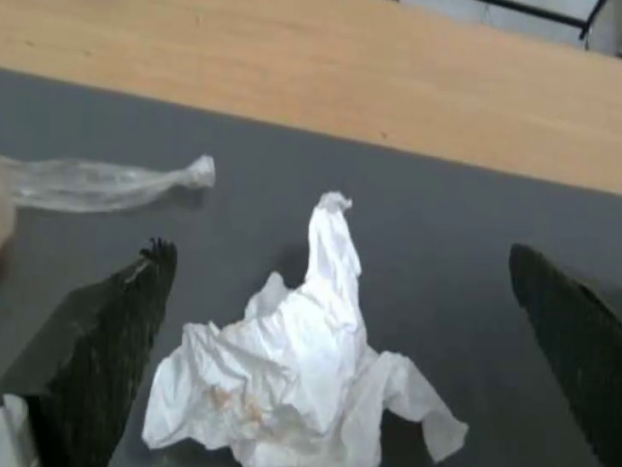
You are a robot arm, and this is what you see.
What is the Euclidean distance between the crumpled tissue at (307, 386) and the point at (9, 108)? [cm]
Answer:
around 20.1 cm
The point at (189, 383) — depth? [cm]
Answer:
around 12.1 cm
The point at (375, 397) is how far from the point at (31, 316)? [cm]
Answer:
around 12.5 cm
